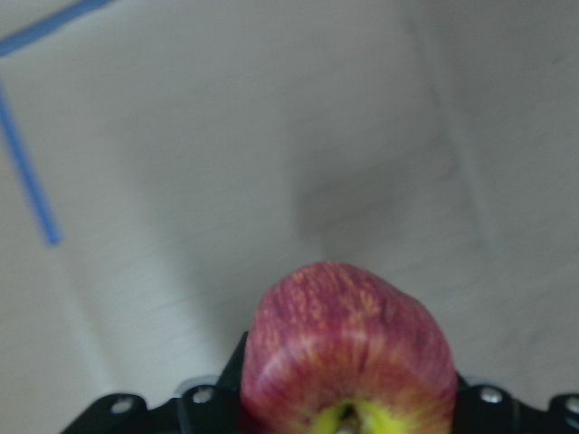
Q: What's the depth of point (243, 175) in this frame, in mm?
A: 219 mm.
Q: Distance from camera: which is greater, point (460, 395) or point (218, 155)?
A: Probably point (218, 155).
Q: distance camera point (532, 19)
(Unit: mm)
A: I'd estimate 202 mm.
Q: Estimate the distance that separates point (63, 182) and point (460, 395). (Unit: mm)
A: Estimated: 214 mm.
Q: So is point (183, 217) further from the camera than 300 mm, would you say?
A: no
Q: Point (342, 76) is how far from the camera, in mm?
A: Maybe 210 mm.
Q: How far is point (532, 19) from point (243, 175), in mm?
A: Roughly 161 mm.
